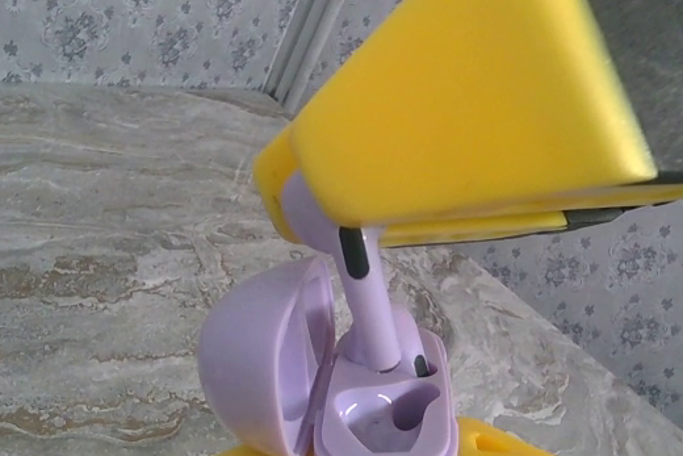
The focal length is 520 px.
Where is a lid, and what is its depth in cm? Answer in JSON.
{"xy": [267, 339], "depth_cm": 6.5}
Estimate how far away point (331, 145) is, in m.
0.063
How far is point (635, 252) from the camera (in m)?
0.606
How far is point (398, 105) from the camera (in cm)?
5.9
